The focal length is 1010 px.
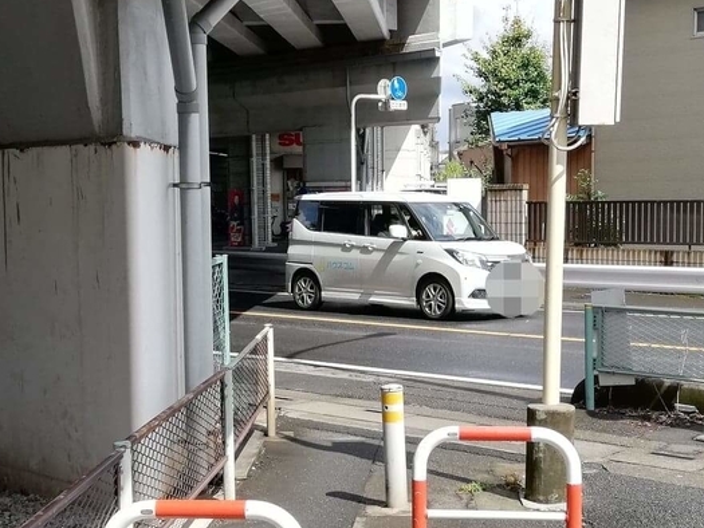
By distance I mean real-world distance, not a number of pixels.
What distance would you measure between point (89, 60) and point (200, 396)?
2257mm

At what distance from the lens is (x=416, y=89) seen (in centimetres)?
2313

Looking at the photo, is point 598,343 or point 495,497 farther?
point 598,343

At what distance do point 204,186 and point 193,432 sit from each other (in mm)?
1840

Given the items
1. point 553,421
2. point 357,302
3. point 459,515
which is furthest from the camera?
point 357,302

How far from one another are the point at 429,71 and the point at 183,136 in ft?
50.6

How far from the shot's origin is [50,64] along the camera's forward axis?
6.59m

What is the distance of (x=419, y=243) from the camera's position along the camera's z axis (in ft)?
50.2

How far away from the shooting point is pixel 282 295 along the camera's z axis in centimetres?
1895

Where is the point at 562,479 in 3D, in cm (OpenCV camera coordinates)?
(127, 130, 604)

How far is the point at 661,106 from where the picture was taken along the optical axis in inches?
856

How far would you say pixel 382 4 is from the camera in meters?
18.2

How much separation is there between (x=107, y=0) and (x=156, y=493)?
314 cm

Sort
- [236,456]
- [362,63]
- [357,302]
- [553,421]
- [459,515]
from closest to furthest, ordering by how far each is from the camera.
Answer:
[459,515], [553,421], [236,456], [357,302], [362,63]

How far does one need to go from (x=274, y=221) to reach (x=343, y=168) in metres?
6.99

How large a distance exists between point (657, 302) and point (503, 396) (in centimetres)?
777

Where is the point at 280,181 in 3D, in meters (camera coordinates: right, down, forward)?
(-2.50, -2.84, 35.45)

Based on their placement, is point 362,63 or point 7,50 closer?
point 7,50

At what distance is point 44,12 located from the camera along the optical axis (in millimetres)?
6480

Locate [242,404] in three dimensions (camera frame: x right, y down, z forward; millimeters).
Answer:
(-842, 1074, 7640)

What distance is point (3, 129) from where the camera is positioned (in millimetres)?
7001

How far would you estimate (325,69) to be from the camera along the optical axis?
2223cm

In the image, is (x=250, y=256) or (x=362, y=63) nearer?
(x=362, y=63)
